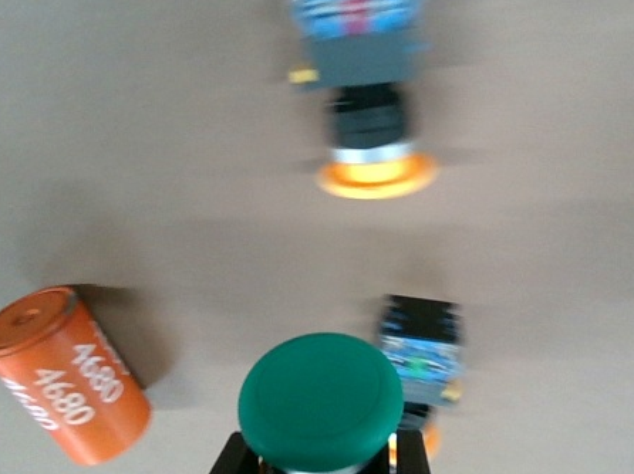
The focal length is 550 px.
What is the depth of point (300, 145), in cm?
21.5
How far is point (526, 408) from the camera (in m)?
0.291
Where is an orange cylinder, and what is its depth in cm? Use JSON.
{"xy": [46, 345], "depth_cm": 23.6}
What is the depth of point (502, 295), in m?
0.250
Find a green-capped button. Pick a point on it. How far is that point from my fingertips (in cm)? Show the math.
Where the fingertips would meet: at (326, 461), depth ≈ 16.4 cm
Green-capped button: at (320, 406), depth ≈ 12.2 cm
Forward = object depth - fingertip depth = 12.2 - 16.4 = -4.2 cm
Right of the fingertips ≈ 0.1 cm
Down from the fingertips ≈ -2.8 cm
Total distance = √(forward² + right² + down²) = √((-4.2)² + 0.1² + (-2.8)²) = 5.0 cm
